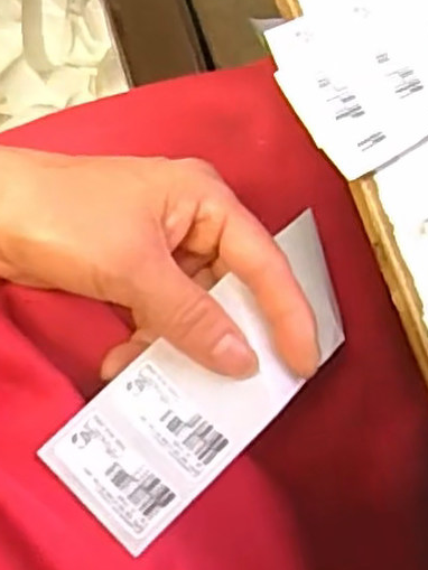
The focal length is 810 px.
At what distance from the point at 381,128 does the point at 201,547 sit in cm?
17.1

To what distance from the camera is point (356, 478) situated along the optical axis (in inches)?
15.54

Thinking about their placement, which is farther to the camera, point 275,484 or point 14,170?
point 275,484

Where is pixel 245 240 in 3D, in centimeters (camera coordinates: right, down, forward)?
(1.2, -1.7, 30.6)

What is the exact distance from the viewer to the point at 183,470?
0.292 meters

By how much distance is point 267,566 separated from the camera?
347 mm

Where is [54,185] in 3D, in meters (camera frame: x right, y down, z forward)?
(-0.057, -0.036, 0.292)

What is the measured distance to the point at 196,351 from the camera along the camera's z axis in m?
0.296

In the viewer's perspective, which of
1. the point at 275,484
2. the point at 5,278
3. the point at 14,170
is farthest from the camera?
the point at 275,484

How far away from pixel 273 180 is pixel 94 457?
0.506 ft

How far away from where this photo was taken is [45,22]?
1.061 meters

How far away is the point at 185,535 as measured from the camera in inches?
12.10

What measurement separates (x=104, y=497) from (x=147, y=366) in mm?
47

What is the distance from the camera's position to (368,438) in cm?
40.1

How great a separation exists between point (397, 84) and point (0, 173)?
15.1 cm

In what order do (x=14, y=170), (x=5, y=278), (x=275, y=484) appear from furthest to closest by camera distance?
1. (x=275, y=484)
2. (x=5, y=278)
3. (x=14, y=170)

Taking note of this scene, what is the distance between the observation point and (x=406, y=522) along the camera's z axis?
1.285 ft

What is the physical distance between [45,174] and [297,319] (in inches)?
4.23

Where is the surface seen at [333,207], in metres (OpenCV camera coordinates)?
(0.058, -0.037, 0.386)

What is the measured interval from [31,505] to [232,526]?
0.090 m

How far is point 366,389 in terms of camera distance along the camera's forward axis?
1.323 ft
